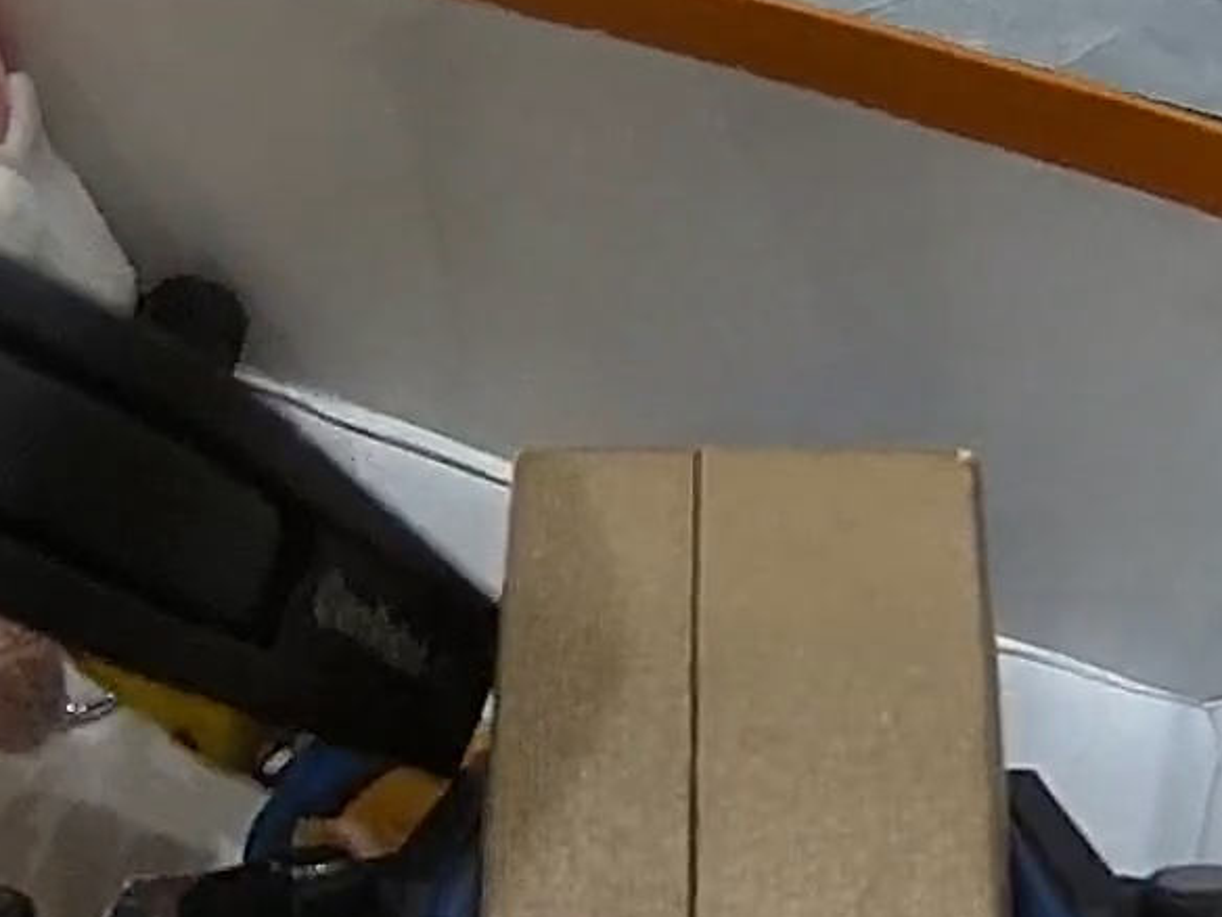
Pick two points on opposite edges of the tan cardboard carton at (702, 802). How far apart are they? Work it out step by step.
Real size ≈ 3.8 cm
Edge pixels: (484, 802), (1003, 802)
Size in pixels = 1003 - 484 = 519 px
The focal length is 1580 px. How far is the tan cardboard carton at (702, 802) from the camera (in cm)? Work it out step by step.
Distance = focal length × real size / size in pixels = 1580 × 3.8 / 519 = 11.6 cm
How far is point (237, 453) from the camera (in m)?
0.096
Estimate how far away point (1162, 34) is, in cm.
118.7
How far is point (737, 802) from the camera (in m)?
0.111
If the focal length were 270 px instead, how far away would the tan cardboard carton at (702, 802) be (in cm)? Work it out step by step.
Distance = focal length × real size / size in pixels = 270 × 3.8 / 519 = 2.0 cm
